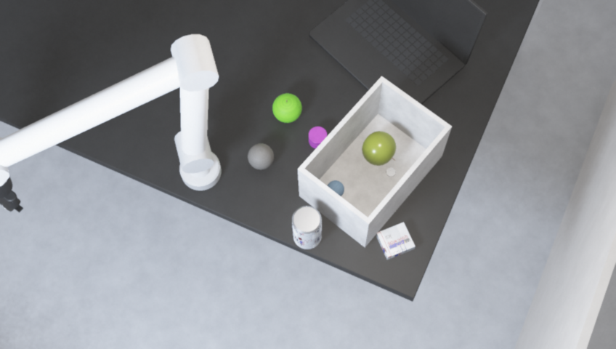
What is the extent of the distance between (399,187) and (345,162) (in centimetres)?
23.9

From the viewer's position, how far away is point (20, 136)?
171.5cm

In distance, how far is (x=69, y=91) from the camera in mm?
2179

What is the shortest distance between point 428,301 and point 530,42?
1.025 meters

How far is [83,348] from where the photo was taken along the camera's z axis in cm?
270.2

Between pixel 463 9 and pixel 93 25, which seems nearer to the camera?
pixel 463 9

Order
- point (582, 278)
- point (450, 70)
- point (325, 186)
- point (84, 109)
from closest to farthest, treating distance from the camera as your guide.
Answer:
point (84, 109), point (325, 186), point (582, 278), point (450, 70)

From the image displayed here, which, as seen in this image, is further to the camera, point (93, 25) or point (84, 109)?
point (93, 25)

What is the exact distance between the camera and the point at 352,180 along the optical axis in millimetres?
2076

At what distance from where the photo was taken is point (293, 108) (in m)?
2.086

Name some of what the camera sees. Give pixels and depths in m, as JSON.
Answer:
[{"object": "can", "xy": [306, 227], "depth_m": 1.909}]

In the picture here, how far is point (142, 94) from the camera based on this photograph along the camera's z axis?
1.637 metres

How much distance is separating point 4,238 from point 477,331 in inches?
61.34

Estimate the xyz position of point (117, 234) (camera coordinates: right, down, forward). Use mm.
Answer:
(-626, 197, 2841)

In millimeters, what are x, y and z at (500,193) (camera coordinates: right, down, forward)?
(639, 64, 2876)

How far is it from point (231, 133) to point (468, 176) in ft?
3.496

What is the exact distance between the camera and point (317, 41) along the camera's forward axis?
2.212 meters

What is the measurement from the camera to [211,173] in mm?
2054
